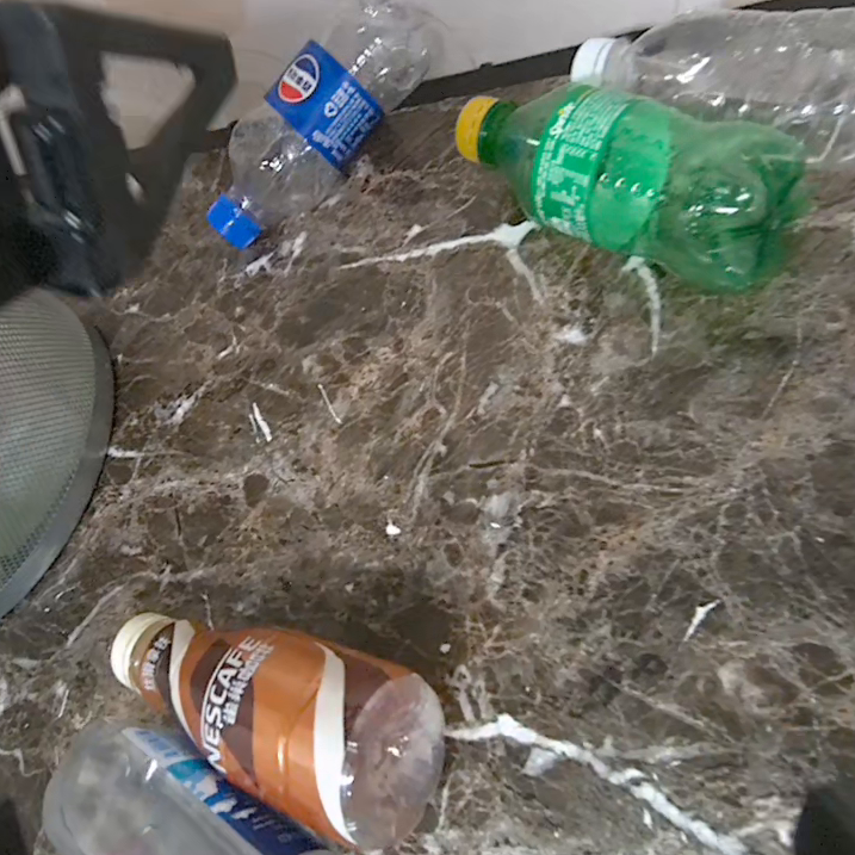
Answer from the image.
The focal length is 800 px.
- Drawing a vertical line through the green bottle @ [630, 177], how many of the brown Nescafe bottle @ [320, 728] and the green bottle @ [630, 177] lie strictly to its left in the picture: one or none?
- one
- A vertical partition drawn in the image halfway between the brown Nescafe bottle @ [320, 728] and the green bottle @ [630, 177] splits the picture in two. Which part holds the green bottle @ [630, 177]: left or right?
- right
